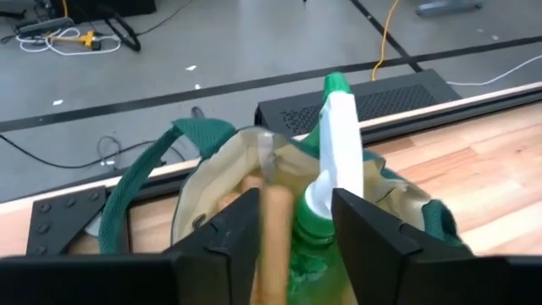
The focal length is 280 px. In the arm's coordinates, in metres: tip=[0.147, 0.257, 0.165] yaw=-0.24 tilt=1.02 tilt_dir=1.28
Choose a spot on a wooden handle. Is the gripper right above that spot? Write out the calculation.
Wooden handle: at (274, 241)
Going straight down, the gripper lands at: (284, 246)
Gap right in the picture ≈ -0.006 m
Gap up in the picture ≈ 0.002 m
Picture right, in the arm's axes = (cos(yaw), sin(yaw)) = (cos(-0.24), sin(-0.24)) = (0.971, -0.238)
Picture up, in the arm's axes = (-sin(yaw), cos(yaw)) = (0.238, 0.971)
Move = gap right × picture right + gap up × picture up = -0.006 × (0.971, -0.238) + 0.002 × (0.238, 0.971) = (-0.005, 0.003) m
New position = tip + move = (0.147, 0.257) + (-0.005, 0.003) = (0.142, 0.260) m
Length of the move = √((-0.005)² + 0.003²) = 0.006 m
Lined up (within 0.02 m)? 0.006 < 0.02, so yes
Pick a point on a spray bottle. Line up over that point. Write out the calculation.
Spray bottle: at (340, 145)
Going straight down, the gripper lands at: (284, 246)
Gap right in the picture ≈ 0.025 m
Gap up in the picture ≈ 0.039 m
Picture right, in the arm's axes = (cos(yaw), sin(yaw)) = (cos(-0.24), sin(-0.24)) = (0.971, -0.238)
Picture up, in the arm's axes = (-sin(yaw), cos(yaw)) = (0.238, 0.971)
Move = gap right × picture right + gap up × picture up = 0.025 × (0.971, -0.238) + 0.039 × (0.238, 0.971) = (0.034, 0.032) m
New position = tip + move = (0.147, 0.257) + (0.034, 0.032) = (0.181, 0.289) m
Length of the move = √(0.034² + 0.032²) = 0.047 m
Lined up already (within 0.02 m)? 0.047 ≥ 0.02, so no
